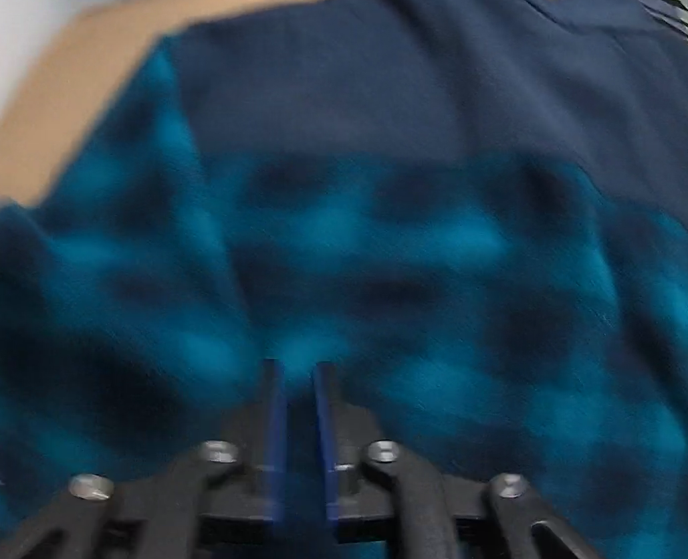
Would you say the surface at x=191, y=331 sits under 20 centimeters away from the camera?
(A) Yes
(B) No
(A) Yes
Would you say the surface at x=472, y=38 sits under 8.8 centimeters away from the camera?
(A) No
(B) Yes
(A) No
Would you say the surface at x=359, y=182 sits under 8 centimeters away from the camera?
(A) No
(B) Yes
(A) No
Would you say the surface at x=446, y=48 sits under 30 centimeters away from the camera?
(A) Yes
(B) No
(A) Yes
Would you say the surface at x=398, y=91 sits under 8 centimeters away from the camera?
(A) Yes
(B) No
(B) No
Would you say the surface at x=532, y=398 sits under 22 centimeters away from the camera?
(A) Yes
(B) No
(A) Yes
